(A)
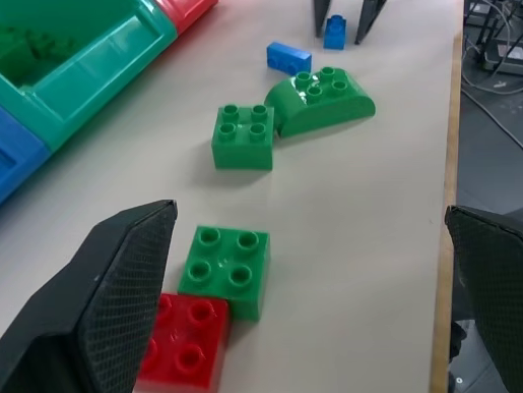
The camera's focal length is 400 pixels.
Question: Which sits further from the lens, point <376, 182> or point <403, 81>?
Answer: point <403, 81>

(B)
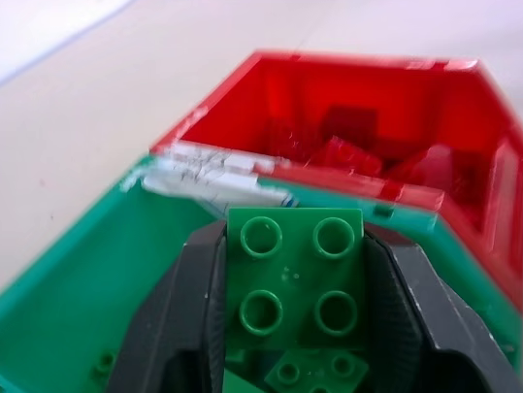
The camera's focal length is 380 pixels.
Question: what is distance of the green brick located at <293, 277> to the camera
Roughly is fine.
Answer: 3 in

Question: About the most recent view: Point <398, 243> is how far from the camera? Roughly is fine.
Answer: 3 in

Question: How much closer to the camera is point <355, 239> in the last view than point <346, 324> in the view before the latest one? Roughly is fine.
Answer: 3 in

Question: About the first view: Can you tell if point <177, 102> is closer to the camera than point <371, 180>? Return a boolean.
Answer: false

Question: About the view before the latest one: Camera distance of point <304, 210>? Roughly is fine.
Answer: 8 in

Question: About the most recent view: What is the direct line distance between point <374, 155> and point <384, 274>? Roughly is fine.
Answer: 7 in

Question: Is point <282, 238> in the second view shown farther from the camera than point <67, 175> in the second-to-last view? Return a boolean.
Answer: false

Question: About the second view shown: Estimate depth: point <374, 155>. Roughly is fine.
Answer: 10 in

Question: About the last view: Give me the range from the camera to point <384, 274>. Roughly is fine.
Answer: 3 in

